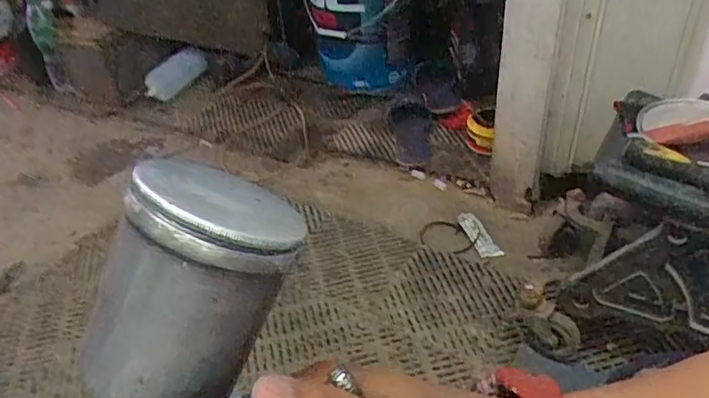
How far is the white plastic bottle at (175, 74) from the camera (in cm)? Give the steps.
Opposite edges: (146, 95), (203, 52)
Physical size ≈ 18.9 cm
Size in pixels = √((203 - 146)² + (95 - 52)²) = 71 px
Focal length ≈ 580 px
Distance = focal length × physical size / size in pixels = 580 × 18.9 / 71 = 154.4 cm
